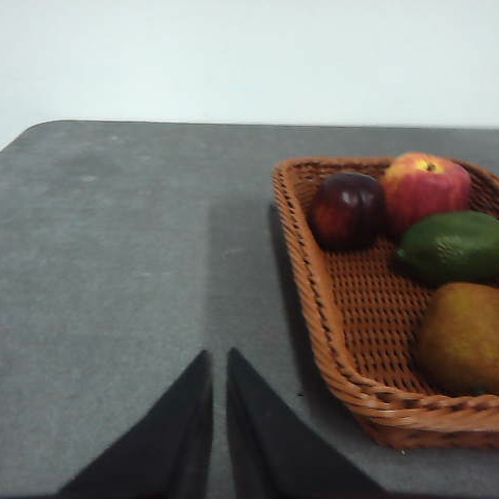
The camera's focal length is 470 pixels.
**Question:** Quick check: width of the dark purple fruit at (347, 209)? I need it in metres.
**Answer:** The real width of the dark purple fruit at (347, 209) is roughly 0.059 metres.

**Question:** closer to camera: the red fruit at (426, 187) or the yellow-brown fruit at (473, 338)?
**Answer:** Of the yellow-brown fruit at (473, 338) and the red fruit at (426, 187), the one nearer the lens is the yellow-brown fruit.

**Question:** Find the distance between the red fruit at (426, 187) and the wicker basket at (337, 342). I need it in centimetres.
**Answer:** The actual distance between the red fruit at (426, 187) and the wicker basket at (337, 342) is close to 19.7 centimetres.

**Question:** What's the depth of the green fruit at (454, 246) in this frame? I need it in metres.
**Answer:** The green fruit at (454, 246) appears at a camera distance of 0.338 metres.

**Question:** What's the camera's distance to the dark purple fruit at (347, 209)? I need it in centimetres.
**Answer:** The dark purple fruit at (347, 209) lies at roughly 37.7 centimetres from the camera.

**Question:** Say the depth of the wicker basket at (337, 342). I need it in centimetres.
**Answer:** The range from the camera to the wicker basket at (337, 342) is 24.0 centimetres.

